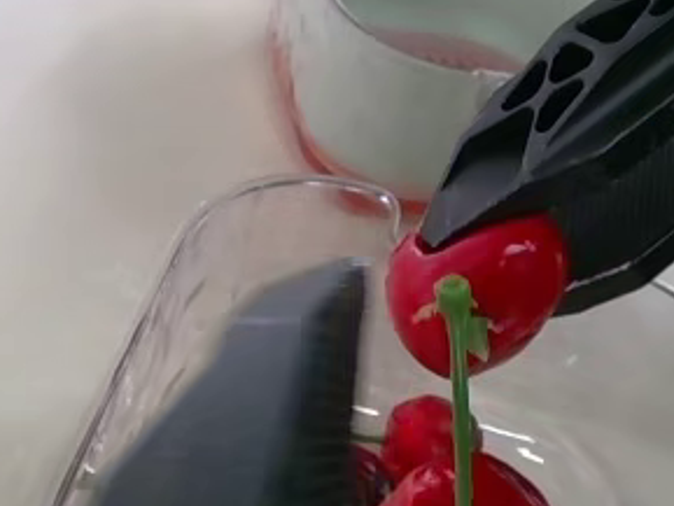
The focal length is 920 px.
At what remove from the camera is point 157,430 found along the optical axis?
0.234ft

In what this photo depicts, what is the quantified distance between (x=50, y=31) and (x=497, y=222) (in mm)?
308

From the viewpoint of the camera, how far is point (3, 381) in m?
0.257

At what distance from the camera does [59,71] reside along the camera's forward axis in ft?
1.216

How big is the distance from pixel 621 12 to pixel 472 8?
340 millimetres

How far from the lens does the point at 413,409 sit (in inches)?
4.89

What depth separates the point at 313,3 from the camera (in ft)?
1.067

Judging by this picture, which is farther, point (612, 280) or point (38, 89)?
point (38, 89)

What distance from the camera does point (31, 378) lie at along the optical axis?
0.259 meters

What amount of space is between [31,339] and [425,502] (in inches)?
7.24

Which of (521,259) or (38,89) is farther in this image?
(38,89)

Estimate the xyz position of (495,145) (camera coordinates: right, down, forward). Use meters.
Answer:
(0.023, -0.015, 0.129)

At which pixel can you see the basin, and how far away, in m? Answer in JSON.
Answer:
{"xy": [343, 68], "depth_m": 0.322}

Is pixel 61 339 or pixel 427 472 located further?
pixel 61 339

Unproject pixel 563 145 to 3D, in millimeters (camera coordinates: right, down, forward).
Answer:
(30, -14, 118)

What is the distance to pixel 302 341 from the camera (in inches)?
3.08

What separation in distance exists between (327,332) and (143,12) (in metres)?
0.367

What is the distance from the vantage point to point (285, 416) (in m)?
0.068
